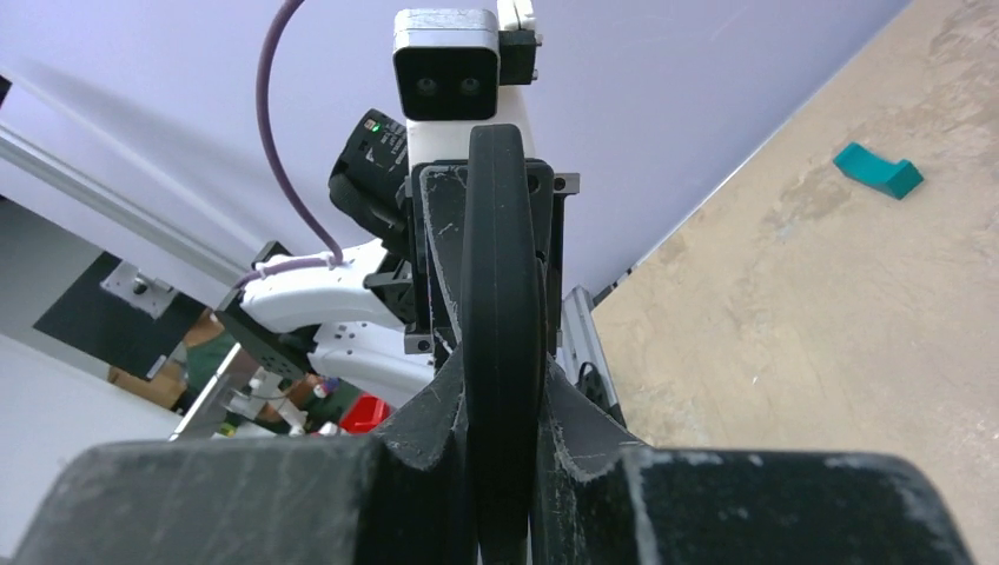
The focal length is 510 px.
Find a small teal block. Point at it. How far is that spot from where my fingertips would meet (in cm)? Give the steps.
Where the fingertips would meet: pixel (502, 380), depth ≈ 14.8 cm
Small teal block: pixel (877, 171), depth ≈ 45.2 cm
Forward = object depth - fingertip depth = 45.2 - 14.8 = 30.4 cm
Right of the fingertips ≈ 33.1 cm
Down from the fingertips ≈ -13.2 cm
Total distance = sqrt(forward^2 + right^2 + down^2) = sqrt(30.4^2 + 33.1^2 + (-13.2)^2) = 46.8 cm
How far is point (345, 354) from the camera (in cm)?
52.1
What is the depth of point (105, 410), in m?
2.503
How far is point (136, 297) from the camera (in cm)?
106.5
